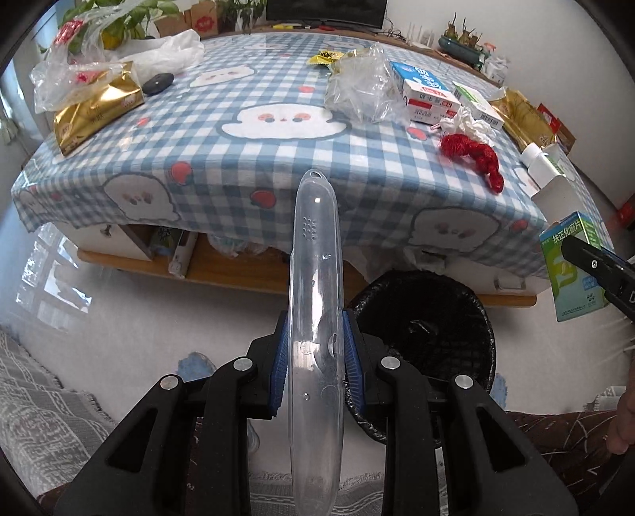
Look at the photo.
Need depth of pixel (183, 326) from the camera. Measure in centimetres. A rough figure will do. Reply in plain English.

Relative to the camera, pixel (183, 326) sits at a depth of 54 cm.

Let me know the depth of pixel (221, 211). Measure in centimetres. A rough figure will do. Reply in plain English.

The z-distance from the camera to pixel (221, 211) is 22 cm.

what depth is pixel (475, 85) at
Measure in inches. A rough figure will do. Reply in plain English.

Pixel (475, 85) is at a depth of 15 in.

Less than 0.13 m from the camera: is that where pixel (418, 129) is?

No.

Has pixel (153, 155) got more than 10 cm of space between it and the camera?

Yes.

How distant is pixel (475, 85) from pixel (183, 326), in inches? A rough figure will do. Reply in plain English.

In the real scene, pixel (183, 326) and pixel (475, 85) are separated by 38 in, point to point.

